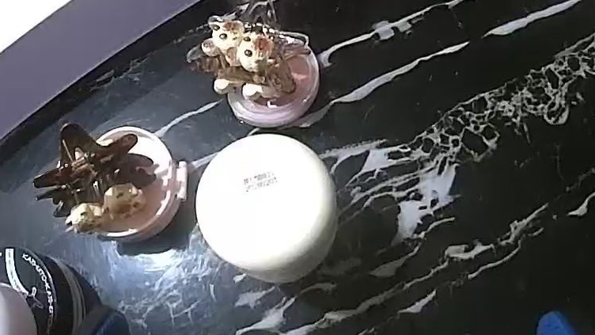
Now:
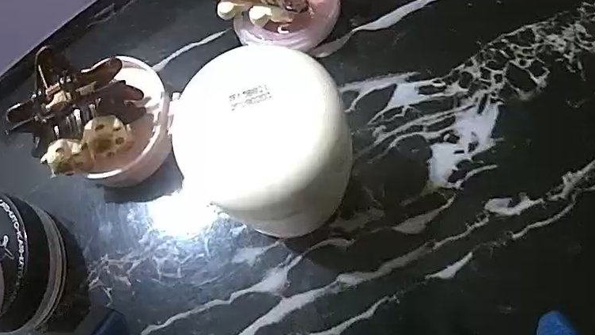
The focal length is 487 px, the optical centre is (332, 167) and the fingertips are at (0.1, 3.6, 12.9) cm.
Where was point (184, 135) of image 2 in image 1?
[206, 211]
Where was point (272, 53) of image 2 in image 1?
[276, 142]
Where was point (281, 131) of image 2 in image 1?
[287, 208]
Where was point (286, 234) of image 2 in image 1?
[280, 281]
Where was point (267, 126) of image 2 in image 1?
[275, 204]
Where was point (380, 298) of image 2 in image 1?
[360, 331]
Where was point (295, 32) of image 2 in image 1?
[282, 106]
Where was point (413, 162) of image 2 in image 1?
[384, 218]
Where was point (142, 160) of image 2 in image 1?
[156, 220]
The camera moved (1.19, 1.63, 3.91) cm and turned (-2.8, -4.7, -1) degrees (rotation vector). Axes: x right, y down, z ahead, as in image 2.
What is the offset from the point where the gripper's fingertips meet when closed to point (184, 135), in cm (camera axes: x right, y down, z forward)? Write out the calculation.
In image 1: (206, 211)
Lens distortion: small
Without the rotation = (206, 211) rotated by (2.8, 4.7, 1) degrees = (248, 185)
Parallax in x = 248 - 184 = 64 px
Pixels from centre = 248 - 332 = -84 px
Depth = (focal length × move right - pixels from centre × move ahead) / parallax = (487 × 1.19 - (-84) × 3.91) / 64 = (579.53 - (-328.44)) / 64 = 907.97 / 64 = 14.2 cm
Right of the camera = (x - centre x) × depth / focal length = (184 - 332) × 14.2 / 487 = -4.3 cm
Down from the camera = (y - centre y) × depth / focal length = (135 - 167) × 14.2 / 487 = -0.9 cm
From the fingertips = (right, down, depth) - fingertips = (-4.3, -0.9, 14.2) - (0.1, 3.6, 12.9) = (-4.4, -4.5, 1.3) cm
Would closing now pinch that exact spot? no
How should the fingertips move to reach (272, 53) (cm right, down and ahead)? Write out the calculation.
In image 1: (276, 142)
Lens distortion: small
Without the rotation = (276, 142) rotated by (2.8, 4.7, 1) degrees = (317, 118)
Parallax in y = 118 - 53 = 65 px
Pixels from centre = 118 - 167 = -49 px
Depth = (focal length × move down - pixels from centre × move ahead) / parallax = (487 × 1.63 - (-49) × 3.91) / 65 = (793.81 - (-191.59)) / 65 = 985.4 / 65 = 15.2 cm
Right of the camera = (x - centre x) × depth / focal length = (272 - 332) × 15.2 / 487 = -1.9 cm
Down from the camera = (y - centre y) × depth / focal length = (53 - 167) × 15.2 / 487 = -3.6 cm
From the fingertips = (right, down, depth) - fingertips = (-1.9, -3.6, 15.2) - (0.1, 3.6, 12.9) = (-2.0, -7.2, 2.3) cm
Would closing now pinch that exact spot? no
